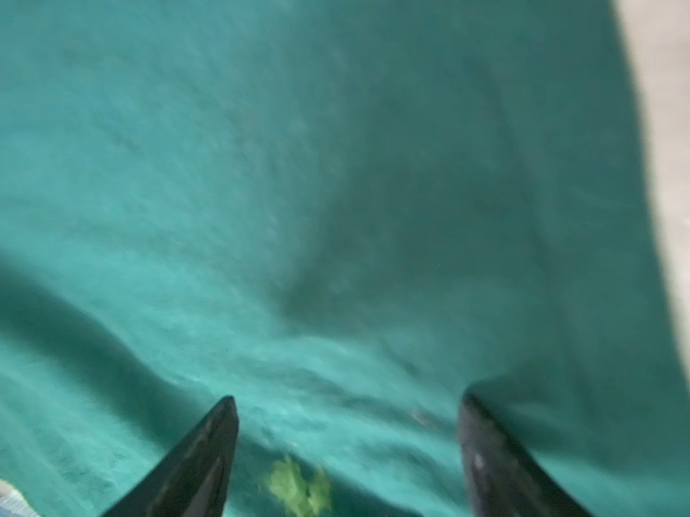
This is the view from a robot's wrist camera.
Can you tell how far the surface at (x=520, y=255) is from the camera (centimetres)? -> 7.7 cm from the camera.
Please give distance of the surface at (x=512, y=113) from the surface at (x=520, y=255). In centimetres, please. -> Roughly 3.3 cm in a straight line.
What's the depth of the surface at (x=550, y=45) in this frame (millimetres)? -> 61 mm from the camera.
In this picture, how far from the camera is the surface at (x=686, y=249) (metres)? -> About 0.066 m from the camera.
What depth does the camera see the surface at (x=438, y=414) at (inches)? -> Somewhere near 4.0 in.
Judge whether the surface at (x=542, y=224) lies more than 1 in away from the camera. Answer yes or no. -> yes
